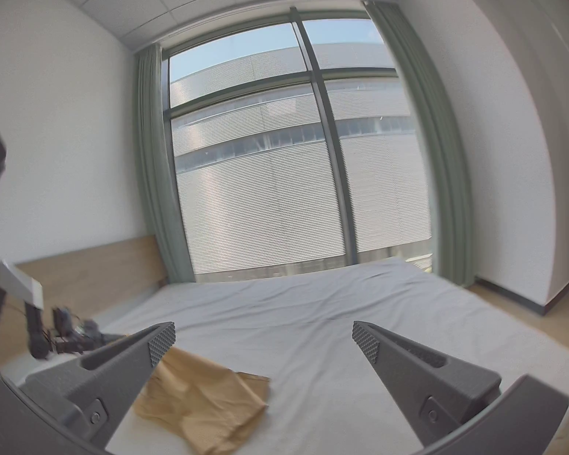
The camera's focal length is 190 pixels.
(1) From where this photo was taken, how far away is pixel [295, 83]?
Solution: 149.1 cm
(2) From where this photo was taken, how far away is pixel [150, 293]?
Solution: 126.7 cm
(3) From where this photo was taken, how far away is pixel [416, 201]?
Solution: 142.1 cm
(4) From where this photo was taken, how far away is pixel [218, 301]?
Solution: 109.5 cm
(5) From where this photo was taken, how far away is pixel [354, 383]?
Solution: 41.2 cm
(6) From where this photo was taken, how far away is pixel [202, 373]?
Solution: 40.9 cm
